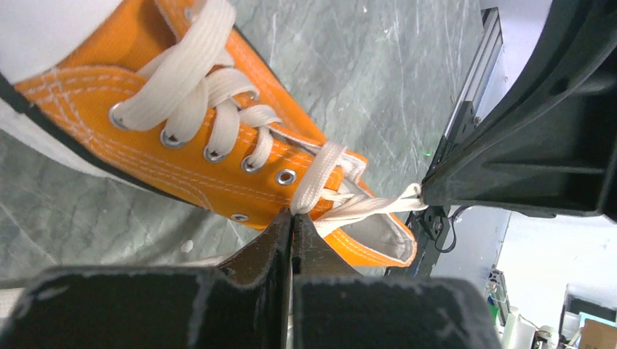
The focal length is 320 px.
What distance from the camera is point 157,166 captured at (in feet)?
0.37

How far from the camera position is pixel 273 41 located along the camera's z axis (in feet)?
0.63

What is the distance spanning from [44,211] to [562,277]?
2.44 meters

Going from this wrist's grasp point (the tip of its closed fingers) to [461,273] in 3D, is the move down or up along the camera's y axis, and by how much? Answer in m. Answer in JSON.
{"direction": "down", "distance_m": 0.155}

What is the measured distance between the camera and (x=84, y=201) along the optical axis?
0.432 feet

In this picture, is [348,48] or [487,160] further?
[348,48]

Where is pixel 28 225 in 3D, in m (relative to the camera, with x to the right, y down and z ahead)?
(-0.108, 0.019, 0.119)

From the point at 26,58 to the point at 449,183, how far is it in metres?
0.18

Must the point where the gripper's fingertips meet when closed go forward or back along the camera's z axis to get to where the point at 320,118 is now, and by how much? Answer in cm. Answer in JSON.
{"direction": "forward", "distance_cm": 8.3}

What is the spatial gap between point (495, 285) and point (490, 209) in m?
0.23

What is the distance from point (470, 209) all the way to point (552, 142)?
0.43 metres

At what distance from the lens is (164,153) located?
0.360 ft

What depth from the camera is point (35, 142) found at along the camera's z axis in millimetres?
96

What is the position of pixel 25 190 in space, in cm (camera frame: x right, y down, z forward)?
(-10.7, 0.5, 11.7)

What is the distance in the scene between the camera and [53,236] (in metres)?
0.13

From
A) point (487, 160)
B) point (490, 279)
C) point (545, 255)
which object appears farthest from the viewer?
point (545, 255)

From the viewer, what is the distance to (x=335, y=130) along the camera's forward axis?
0.808 feet

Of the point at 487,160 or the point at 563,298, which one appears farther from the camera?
the point at 563,298

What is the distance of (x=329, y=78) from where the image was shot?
234mm

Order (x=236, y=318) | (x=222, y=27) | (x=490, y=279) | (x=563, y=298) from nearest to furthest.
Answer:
(x=236, y=318), (x=222, y=27), (x=490, y=279), (x=563, y=298)

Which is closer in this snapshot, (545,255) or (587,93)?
(587,93)

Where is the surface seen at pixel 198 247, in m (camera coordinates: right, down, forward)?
(-0.061, 0.039, 0.173)

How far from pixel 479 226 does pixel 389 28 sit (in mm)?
477

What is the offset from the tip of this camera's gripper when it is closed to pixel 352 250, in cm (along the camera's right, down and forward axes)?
(3.1, 2.5, 2.9)

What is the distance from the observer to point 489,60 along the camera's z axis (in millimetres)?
512

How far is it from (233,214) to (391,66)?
0.22 m

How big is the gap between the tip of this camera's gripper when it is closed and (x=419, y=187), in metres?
0.08
